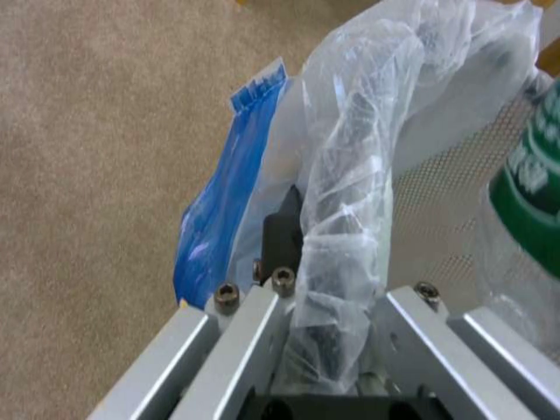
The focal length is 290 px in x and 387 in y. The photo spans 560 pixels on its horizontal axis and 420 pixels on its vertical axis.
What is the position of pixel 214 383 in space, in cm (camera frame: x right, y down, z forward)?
(-1.5, 2.9, 6.4)

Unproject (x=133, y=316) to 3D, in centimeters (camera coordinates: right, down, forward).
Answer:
(-19.7, 10.5, 37.3)

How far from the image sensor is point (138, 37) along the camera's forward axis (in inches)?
20.06

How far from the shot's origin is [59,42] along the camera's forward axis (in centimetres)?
44.5

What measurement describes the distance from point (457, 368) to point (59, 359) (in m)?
0.414

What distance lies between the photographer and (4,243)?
13.36 inches

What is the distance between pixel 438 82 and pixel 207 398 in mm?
122

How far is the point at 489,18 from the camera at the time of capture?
11.9 cm

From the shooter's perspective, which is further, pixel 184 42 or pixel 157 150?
pixel 184 42

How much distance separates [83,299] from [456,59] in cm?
42.3

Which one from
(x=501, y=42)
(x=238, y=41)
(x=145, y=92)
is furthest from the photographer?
(x=238, y=41)

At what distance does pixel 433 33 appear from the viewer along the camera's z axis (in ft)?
0.367

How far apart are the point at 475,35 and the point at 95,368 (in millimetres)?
427

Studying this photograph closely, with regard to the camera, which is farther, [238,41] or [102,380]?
[238,41]

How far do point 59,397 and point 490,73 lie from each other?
447 mm

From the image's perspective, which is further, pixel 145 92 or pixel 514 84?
pixel 145 92

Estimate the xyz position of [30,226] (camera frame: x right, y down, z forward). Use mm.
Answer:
(-321, 14, 355)

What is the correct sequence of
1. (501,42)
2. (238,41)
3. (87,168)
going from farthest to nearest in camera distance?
(238,41) → (87,168) → (501,42)

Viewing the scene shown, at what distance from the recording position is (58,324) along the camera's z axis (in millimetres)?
337

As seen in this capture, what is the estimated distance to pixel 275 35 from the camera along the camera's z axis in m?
0.671

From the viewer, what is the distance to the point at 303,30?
28.46 inches

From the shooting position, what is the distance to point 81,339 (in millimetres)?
342

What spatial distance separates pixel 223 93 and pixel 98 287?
1.093ft
